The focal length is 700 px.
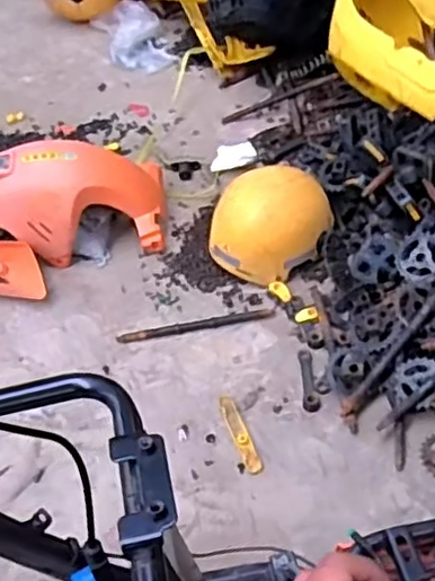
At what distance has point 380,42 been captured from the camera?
1285 millimetres

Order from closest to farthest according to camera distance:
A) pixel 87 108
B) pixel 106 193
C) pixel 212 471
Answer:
1. pixel 212 471
2. pixel 106 193
3. pixel 87 108

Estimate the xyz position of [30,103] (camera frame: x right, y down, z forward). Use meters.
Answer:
(-0.508, -0.507, 1.933)

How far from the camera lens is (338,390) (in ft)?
3.857

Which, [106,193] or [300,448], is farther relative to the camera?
[106,193]

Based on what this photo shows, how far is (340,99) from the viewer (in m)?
1.800

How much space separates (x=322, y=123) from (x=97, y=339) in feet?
2.435

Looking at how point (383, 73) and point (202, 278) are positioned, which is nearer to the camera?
point (383, 73)

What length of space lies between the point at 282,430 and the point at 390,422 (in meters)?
0.171

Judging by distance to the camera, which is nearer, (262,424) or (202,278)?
(262,424)

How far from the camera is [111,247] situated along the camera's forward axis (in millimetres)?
1488

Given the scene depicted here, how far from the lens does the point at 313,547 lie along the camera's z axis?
99.6 centimetres

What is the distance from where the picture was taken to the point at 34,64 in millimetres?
2063

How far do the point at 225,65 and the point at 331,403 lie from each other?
108.5 centimetres

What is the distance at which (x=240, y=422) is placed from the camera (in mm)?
1156

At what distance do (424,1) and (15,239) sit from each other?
0.956 m

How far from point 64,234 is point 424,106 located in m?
0.695

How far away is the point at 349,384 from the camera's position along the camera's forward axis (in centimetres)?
117.3

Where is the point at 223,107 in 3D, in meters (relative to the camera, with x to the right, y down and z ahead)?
(0.014, -0.466, 1.851)

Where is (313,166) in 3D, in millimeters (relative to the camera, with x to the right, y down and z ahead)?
(198, -255, 1493)

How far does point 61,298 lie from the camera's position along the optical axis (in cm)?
138.4

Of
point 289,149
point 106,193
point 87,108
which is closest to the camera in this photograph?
point 106,193

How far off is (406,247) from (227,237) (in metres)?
0.325
